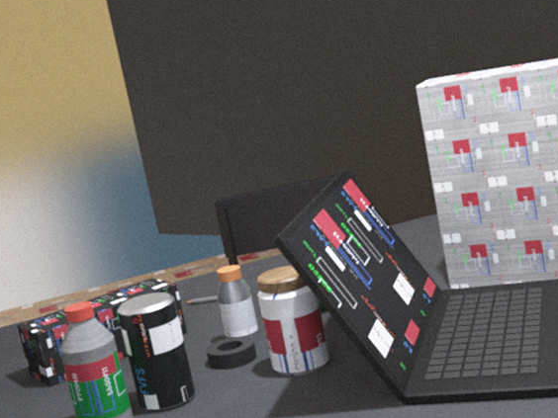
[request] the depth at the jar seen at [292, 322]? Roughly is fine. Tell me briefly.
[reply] That's 1.1 metres.
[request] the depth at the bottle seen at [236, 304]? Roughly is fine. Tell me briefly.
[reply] That's 1.2 metres.
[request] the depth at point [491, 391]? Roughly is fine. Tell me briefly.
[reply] That's 1.0 metres.
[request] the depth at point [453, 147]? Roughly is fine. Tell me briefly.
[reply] That's 1.3 metres.
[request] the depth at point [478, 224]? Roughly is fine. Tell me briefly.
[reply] That's 1.3 metres.
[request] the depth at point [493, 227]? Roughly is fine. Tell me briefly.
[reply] That's 1.3 metres.
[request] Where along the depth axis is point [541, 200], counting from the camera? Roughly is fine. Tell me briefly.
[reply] I'd estimate 1.3 metres.
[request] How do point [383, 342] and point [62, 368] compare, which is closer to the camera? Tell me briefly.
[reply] Point [383, 342] is closer to the camera.
